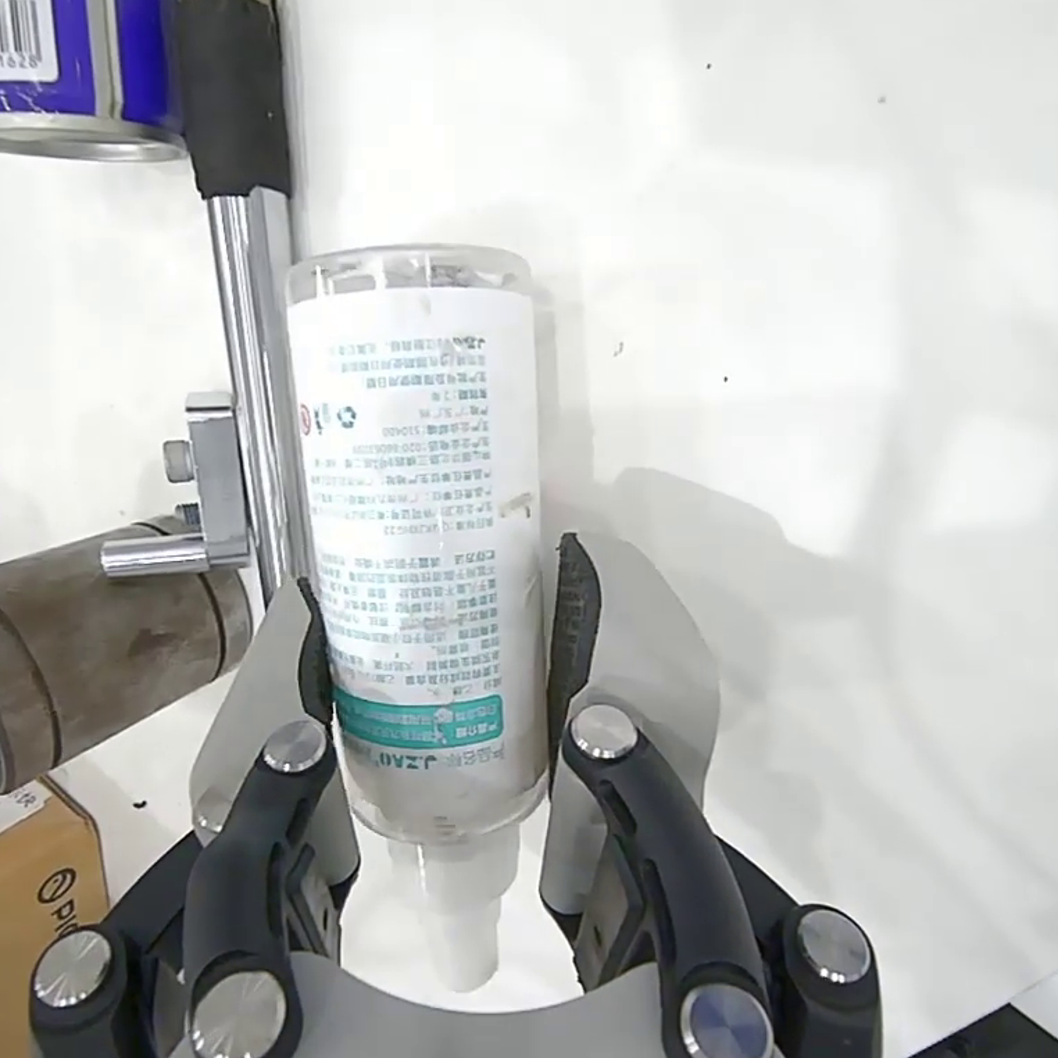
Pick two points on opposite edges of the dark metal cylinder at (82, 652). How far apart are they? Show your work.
Physical size ≈ 4.8 cm
Opposite edges: (48, 549), (110, 735)
Size in pixels = √((110 - 48)² + (735 - 549)²) = 196 px
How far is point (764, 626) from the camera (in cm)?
11.0
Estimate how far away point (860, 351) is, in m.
0.090
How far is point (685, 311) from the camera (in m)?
0.100
